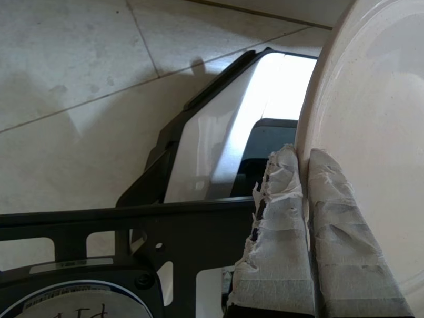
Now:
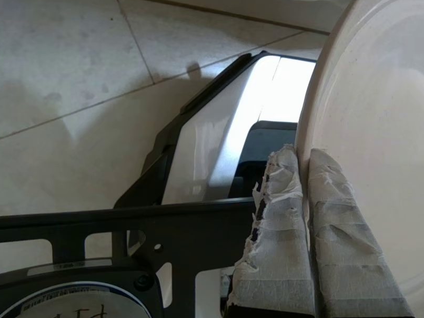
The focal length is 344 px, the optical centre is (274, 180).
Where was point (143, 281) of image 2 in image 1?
[144, 280]
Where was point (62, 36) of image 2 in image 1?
[68, 29]
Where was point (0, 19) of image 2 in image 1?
[6, 11]
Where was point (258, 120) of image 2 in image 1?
[261, 117]
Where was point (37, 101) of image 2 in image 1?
[42, 93]
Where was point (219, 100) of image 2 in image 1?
[222, 97]
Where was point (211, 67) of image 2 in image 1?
[216, 61]
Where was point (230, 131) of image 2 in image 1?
[233, 128]
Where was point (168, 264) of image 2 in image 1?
[169, 263]
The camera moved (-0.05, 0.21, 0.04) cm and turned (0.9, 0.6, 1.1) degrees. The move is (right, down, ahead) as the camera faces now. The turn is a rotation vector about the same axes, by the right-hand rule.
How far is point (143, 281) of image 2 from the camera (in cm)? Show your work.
In image 1: (144, 280)
Lens distortion: small
Corrected for the turn = (144, 280) rotated by (-0.9, -0.6, -1.1) degrees = (141, 289)
Disparity in y = 289 - 281 = 8 px, too small to triangulate
Estimated depth: about 20.9 cm
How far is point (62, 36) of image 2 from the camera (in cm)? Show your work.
In image 1: (68, 29)
Lens distortion: small
Corrected for the turn = (68, 29) rotated by (-0.9, -0.6, -1.1) degrees = (62, 38)
Disparity in y = 38 - 36 = 2 px, too small to triangulate
Estimated depth: about 53.0 cm
